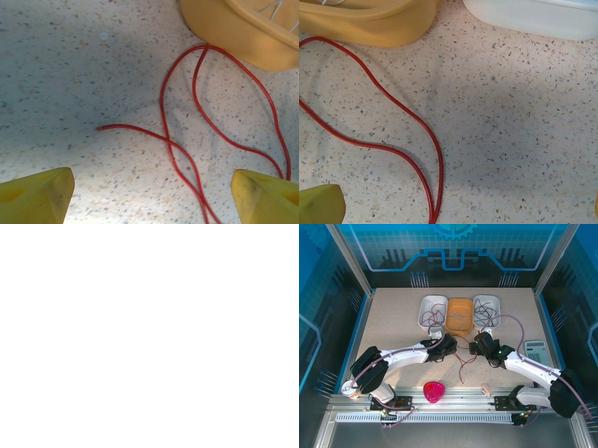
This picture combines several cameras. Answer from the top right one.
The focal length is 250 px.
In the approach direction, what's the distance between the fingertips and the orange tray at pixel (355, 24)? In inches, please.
The orange tray at pixel (355, 24): 4.3 inches.
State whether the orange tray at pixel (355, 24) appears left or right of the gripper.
I'm going with left.
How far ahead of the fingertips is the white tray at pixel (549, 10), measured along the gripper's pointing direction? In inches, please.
Approx. 4.9 inches.
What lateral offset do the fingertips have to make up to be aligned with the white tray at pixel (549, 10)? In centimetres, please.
5.8 centimetres to the right, more or less.
